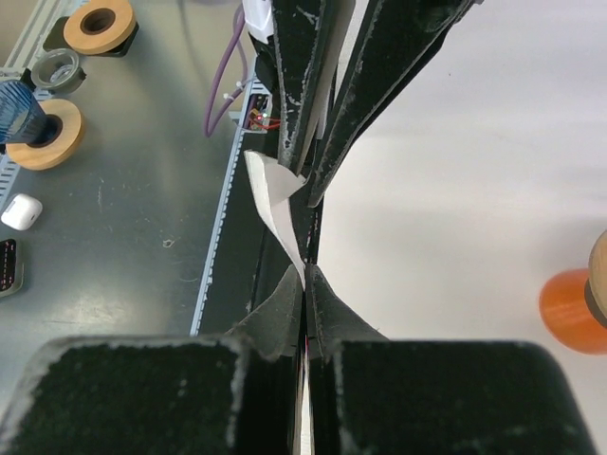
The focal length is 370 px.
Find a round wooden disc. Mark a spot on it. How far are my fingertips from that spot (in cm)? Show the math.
Where the fingertips would meet: at (304, 272), depth ≈ 14.9 cm
Round wooden disc: at (93, 16), depth ≈ 62.0 cm
Ahead = object depth − fingertip depth = 62.0 − 14.9 = 47.1 cm
Right of the fingertips ≈ -36.1 cm
Down from the fingertips ≈ -37.9 cm
Straight-line distance = √(ahead² + right² + down²) = √(47.1² + (-36.1)² + (-37.9)²) = 70.4 cm
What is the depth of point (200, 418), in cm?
3.0
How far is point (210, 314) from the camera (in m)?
0.45
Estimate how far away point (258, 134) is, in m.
0.53
